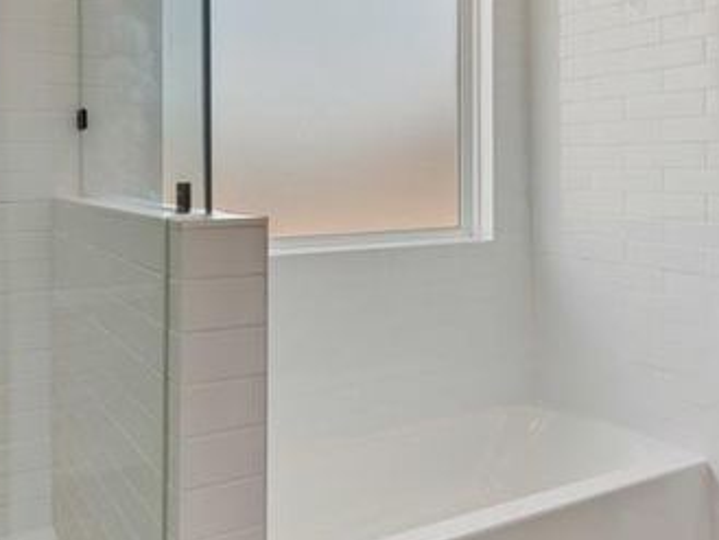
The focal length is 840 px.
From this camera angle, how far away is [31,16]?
80.0 inches

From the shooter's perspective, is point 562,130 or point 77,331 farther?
point 562,130

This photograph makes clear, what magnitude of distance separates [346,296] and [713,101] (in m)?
1.23

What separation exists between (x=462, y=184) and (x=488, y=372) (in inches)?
25.9

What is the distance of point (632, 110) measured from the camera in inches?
100

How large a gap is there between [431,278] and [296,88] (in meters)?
0.77

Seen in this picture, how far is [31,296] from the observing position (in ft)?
6.85

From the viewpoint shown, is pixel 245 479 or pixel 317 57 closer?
pixel 245 479

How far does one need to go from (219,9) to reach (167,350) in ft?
4.65

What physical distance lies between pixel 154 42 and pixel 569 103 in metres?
1.66

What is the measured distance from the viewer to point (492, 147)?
2.88 metres

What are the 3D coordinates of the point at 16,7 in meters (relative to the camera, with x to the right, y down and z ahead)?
(-0.84, -0.65, 2.01)

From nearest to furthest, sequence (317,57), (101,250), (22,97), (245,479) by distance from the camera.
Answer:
1. (245,479)
2. (101,250)
3. (22,97)
4. (317,57)

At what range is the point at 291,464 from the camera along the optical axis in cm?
254

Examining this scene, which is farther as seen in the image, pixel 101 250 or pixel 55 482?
pixel 55 482

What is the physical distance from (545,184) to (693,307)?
708 millimetres

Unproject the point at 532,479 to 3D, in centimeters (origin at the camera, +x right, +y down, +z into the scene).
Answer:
(57, 67, 284)

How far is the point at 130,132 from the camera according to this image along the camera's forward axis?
1.71 metres

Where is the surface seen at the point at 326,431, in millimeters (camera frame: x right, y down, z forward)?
(-93, 469, 2619)

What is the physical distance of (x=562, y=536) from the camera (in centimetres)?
211

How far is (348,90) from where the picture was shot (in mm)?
2696

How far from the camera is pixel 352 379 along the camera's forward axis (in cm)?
266

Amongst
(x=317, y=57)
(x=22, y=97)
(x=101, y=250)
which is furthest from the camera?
(x=317, y=57)
